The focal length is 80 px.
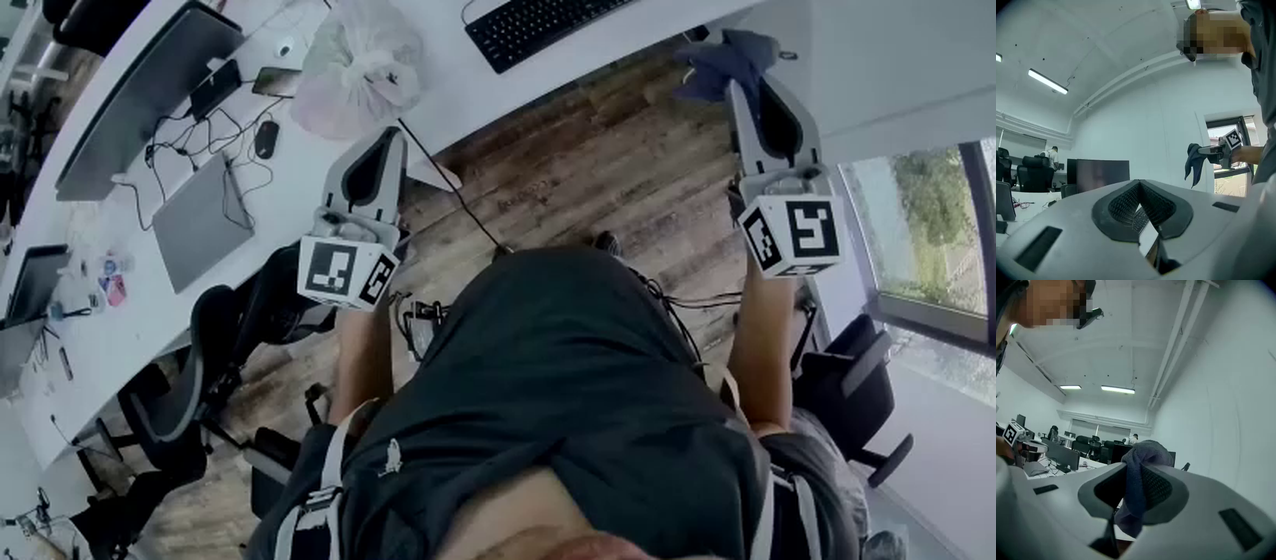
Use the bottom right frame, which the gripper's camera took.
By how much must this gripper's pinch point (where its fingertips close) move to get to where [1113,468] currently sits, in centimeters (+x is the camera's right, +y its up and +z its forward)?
(-1.8, 0.2, -2.5)

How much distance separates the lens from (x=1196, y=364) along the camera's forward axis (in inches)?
41.13

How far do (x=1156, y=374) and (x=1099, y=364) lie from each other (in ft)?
6.118

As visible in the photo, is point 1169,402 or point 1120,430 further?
point 1120,430

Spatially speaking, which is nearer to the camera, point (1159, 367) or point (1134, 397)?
point (1159, 367)

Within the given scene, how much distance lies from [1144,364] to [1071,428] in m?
4.591

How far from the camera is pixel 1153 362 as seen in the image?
79.04 inches

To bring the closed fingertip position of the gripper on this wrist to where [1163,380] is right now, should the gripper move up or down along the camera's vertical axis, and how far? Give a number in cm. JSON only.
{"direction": "up", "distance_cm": 109.4}

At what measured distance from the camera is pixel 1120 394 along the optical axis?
3.594 m

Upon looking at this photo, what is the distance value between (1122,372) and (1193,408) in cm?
243.6

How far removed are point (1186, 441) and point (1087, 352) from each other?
3325 millimetres

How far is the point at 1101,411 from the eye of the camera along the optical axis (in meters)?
3.677

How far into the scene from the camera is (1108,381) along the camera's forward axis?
303.3 centimetres

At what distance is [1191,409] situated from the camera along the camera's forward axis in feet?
3.775

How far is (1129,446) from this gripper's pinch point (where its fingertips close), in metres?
0.677

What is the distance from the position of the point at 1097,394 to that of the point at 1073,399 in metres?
1.514

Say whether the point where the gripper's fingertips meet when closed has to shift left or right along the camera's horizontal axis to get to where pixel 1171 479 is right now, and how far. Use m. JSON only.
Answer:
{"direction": "right", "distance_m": 0.036}

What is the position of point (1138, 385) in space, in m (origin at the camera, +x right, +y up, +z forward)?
(0.094, 1.319, 3.047)

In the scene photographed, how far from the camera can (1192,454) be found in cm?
93.3

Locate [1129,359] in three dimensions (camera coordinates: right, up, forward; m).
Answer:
(-0.196, 1.724, 2.051)

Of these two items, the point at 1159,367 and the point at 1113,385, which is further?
the point at 1113,385

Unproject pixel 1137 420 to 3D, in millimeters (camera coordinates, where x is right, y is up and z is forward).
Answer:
(83, -13, 3557)

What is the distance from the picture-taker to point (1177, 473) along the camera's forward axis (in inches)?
2.60

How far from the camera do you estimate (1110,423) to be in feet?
12.680

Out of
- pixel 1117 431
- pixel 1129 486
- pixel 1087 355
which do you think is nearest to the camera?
pixel 1129 486

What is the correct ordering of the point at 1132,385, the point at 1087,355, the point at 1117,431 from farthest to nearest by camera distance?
the point at 1117,431
the point at 1132,385
the point at 1087,355

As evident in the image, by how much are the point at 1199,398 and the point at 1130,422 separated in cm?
284.2
